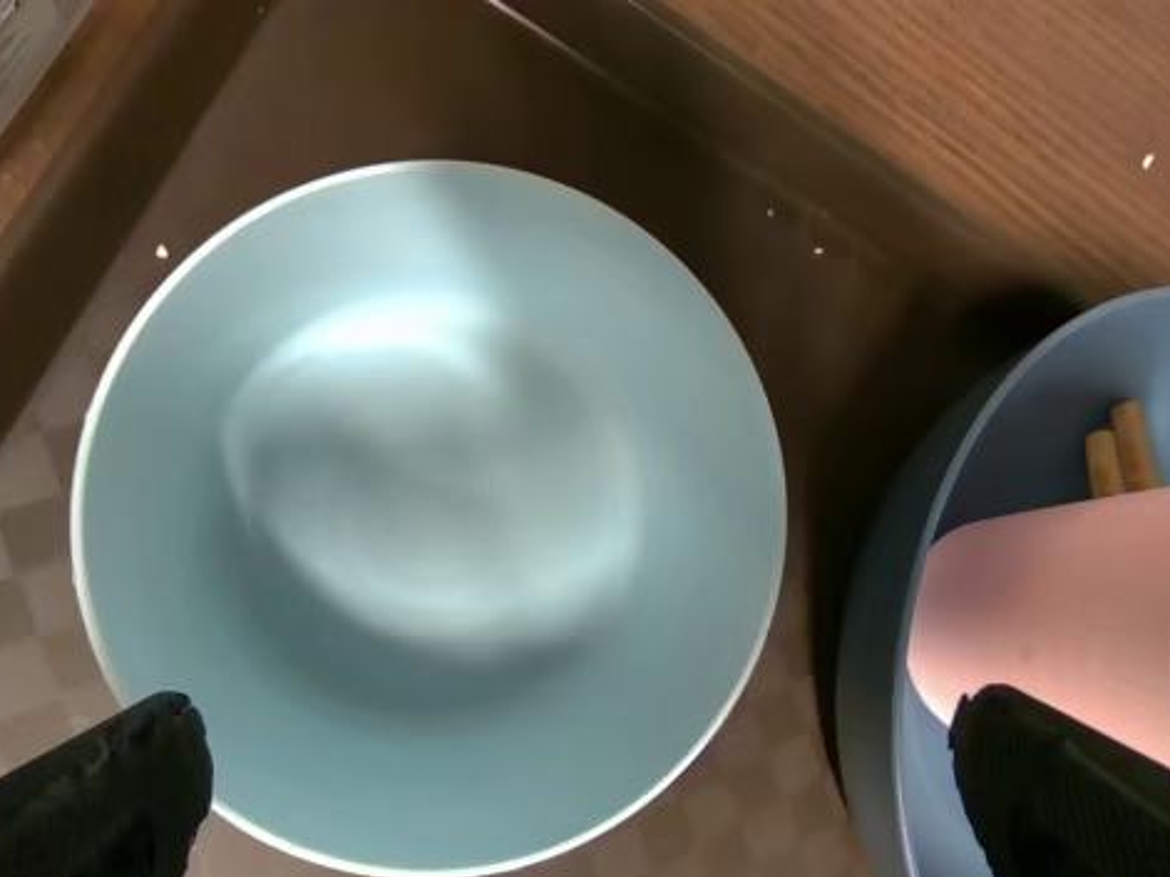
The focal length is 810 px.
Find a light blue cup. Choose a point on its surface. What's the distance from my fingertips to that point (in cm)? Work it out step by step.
Where the fingertips would meet: pixel (567, 734), depth ≈ 9.5 cm
Light blue cup: pixel (428, 500), depth ≈ 17.6 cm
Ahead = object depth − fingertip depth = 17.6 − 9.5 = 8.1 cm
Right of the fingertips ≈ -3.1 cm
Down from the fingertips ≈ -2.2 cm
Straight-line distance = √(ahead² + right² + down²) = √(8.1² + (-3.1)² + (-2.2)²) = 8.9 cm
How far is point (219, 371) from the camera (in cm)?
15.0
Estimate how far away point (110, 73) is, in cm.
16.4
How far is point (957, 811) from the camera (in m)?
0.215
